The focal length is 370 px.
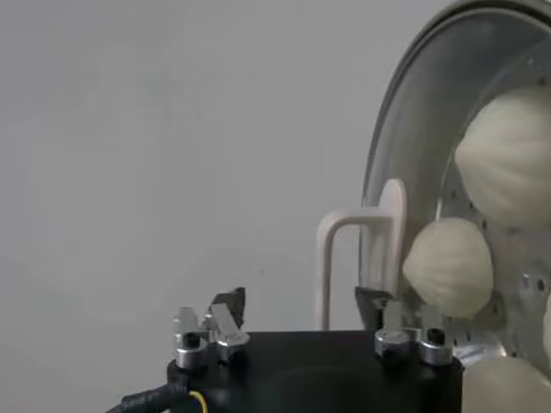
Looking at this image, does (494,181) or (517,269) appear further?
(517,269)

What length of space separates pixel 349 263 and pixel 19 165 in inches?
19.81

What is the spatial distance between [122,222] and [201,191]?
125mm

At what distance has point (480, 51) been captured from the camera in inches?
9.05

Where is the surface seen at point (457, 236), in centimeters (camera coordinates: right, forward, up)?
(13.5, 27.0, -2.2)

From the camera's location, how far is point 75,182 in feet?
1.766

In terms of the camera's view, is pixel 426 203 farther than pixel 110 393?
No

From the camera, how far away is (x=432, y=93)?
0.886 ft

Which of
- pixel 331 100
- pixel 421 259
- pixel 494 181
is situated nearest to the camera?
pixel 494 181

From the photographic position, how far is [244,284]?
550 mm

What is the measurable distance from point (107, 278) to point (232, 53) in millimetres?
375

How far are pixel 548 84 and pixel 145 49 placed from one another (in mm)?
483

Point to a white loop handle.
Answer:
(361, 257)

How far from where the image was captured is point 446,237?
275 mm

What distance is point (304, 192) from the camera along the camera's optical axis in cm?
53.7

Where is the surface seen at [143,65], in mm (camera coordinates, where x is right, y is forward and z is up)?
(-186, 520, 197)

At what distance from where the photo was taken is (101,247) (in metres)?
0.545

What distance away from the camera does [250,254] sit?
0.545 meters
